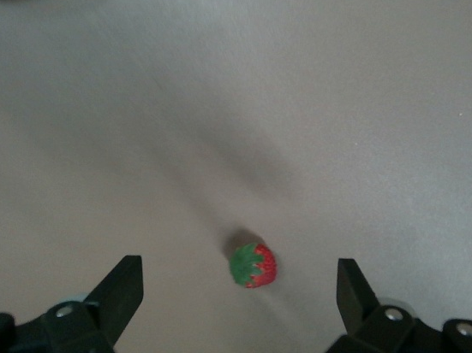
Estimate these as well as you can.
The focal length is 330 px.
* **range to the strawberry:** 0.233 metres
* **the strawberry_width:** 0.032 metres
